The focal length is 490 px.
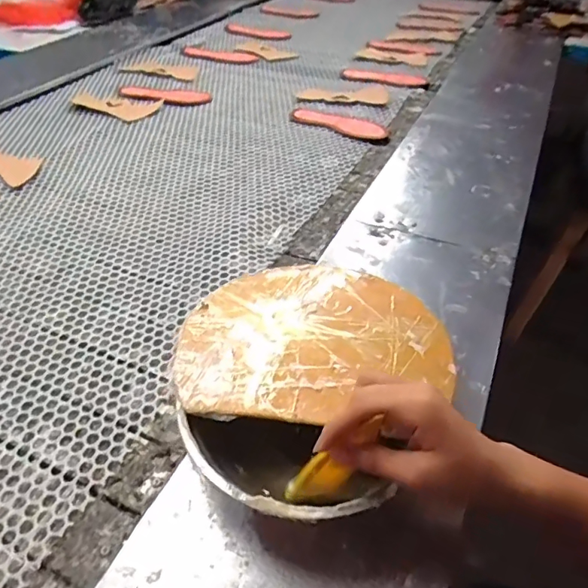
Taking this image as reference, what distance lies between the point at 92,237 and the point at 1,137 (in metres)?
0.436

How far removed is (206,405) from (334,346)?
0.406 feet

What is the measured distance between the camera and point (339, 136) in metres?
0.975

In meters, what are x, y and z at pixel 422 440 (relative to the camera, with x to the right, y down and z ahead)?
(0.081, 0.093, 0.308)

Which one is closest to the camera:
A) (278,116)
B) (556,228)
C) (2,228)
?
(2,228)

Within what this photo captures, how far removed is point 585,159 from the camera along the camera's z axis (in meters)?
1.154

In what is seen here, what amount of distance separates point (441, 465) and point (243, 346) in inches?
8.00

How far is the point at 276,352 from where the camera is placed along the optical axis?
0.430 meters

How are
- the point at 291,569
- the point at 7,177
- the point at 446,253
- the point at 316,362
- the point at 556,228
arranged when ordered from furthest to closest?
1. the point at 556,228
2. the point at 7,177
3. the point at 446,253
4. the point at 316,362
5. the point at 291,569

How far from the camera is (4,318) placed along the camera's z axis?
608 millimetres

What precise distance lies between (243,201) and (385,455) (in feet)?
1.818

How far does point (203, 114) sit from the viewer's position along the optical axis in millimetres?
1069

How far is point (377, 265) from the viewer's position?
24.91 inches

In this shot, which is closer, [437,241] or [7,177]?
[437,241]

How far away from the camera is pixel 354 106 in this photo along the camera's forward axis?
3.559 ft

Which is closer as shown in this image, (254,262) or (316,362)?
(316,362)

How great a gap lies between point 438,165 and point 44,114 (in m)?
0.842

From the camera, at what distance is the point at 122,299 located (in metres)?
0.628

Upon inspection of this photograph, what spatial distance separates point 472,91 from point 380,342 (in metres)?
0.853

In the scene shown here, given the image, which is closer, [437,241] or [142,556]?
[142,556]

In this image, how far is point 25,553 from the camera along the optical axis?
40.0 centimetres

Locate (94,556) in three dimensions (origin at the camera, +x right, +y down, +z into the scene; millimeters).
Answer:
(-164, 216, 399)

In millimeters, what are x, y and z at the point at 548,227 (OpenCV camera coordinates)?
(658, -172, 1255)
